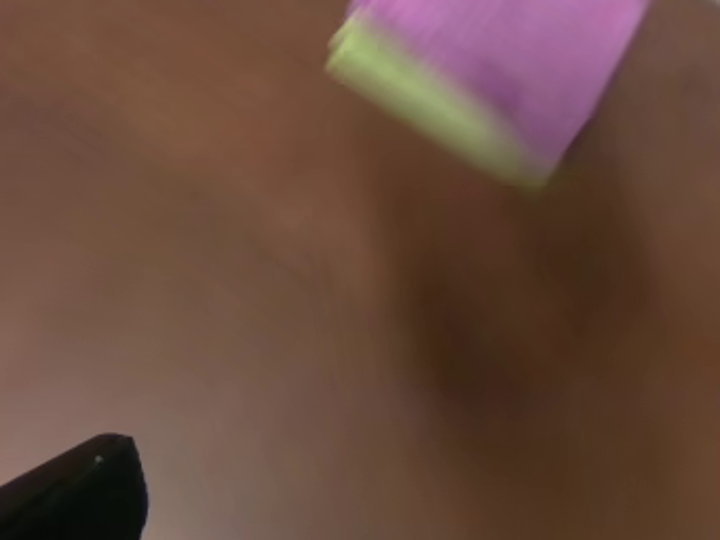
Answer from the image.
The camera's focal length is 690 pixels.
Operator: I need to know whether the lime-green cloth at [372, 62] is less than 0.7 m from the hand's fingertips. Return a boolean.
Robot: true
